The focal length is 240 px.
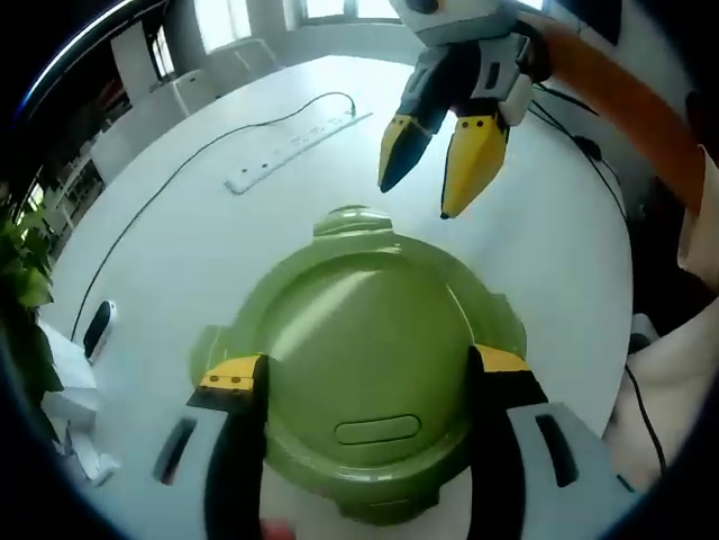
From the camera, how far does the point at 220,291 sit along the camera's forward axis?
213mm

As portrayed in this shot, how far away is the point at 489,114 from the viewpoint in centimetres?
9.2

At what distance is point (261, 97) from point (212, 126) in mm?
164

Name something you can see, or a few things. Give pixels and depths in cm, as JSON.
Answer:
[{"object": "white desk", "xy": [225, 260], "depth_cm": 23.3}]

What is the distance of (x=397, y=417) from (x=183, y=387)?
0.691 ft

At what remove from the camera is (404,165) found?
14.8 cm

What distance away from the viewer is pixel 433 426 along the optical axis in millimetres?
95

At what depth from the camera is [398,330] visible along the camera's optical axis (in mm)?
123

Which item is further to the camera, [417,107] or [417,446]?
[417,107]

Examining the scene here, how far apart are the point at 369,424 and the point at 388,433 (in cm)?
1.1

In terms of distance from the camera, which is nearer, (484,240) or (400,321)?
(400,321)

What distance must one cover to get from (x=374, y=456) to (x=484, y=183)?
0.148 metres

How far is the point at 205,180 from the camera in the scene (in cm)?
31.3

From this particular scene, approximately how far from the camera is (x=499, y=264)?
0.731ft

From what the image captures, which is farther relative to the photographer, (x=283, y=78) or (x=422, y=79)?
(x=283, y=78)

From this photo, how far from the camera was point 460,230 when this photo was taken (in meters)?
0.247

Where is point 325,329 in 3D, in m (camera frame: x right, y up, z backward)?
(-0.022, -0.039, -0.124)

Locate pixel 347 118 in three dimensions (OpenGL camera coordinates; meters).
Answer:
(-0.034, 0.255, -0.384)
